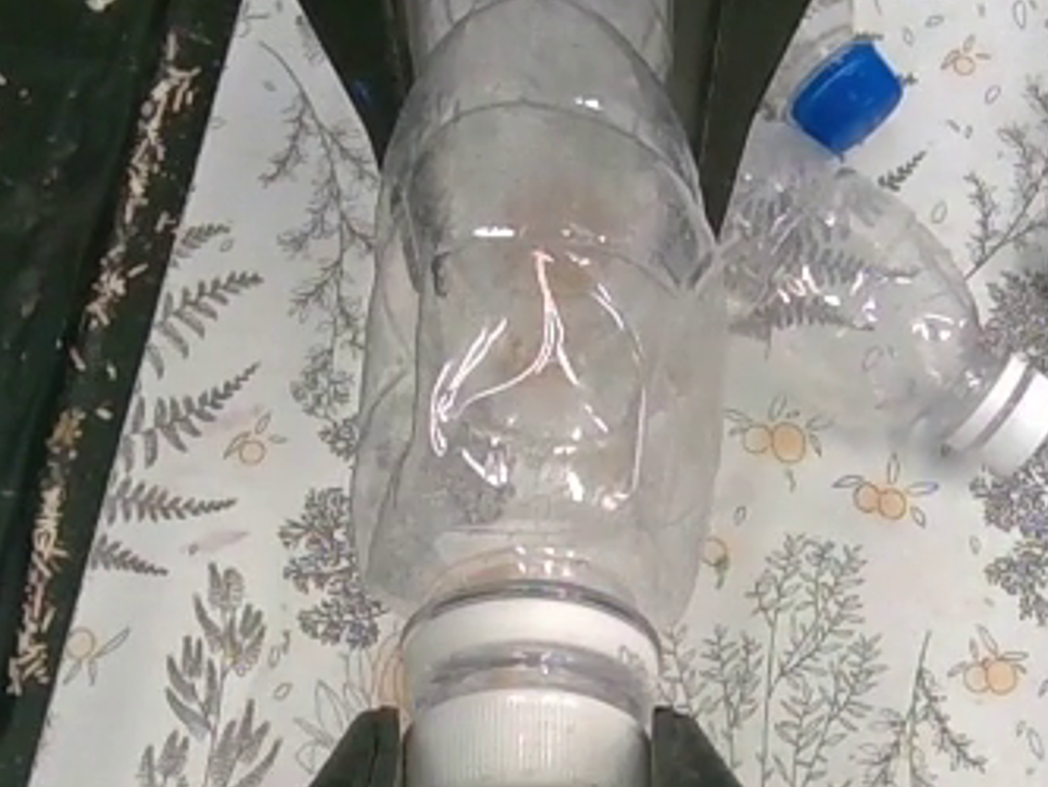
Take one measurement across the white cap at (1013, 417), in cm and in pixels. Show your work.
Actual size ≈ 2.8 cm
Edges: (980, 461), (1043, 378)
Size in pixels = √((1043 - 980)² + (461 - 378)²) = 104 px
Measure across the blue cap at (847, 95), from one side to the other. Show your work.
Actual size ≈ 2.6 cm
Edges: (819, 67), (877, 125)
Size in pixels = √((877 - 819)² + (125 - 67)²) = 82 px
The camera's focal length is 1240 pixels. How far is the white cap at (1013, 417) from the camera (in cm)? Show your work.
Depth = focal length · actual size / size in pixels = 1240 · 2.8 / 104 = 33.4 cm
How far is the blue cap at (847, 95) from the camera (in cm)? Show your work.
Depth = focal length · actual size / size in pixels = 1240 · 2.6 / 82 = 39.3 cm
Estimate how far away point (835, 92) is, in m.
0.361
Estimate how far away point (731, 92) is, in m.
0.193
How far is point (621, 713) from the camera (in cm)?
13.7
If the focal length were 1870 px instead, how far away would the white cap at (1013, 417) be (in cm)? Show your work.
Depth = focal length · actual size / size in pixels = 1870 · 2.8 / 104 = 50.3 cm
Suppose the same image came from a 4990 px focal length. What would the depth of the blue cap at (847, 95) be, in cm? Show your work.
Depth = focal length · actual size / size in pixels = 4990 · 2.6 / 82 = 158.2 cm
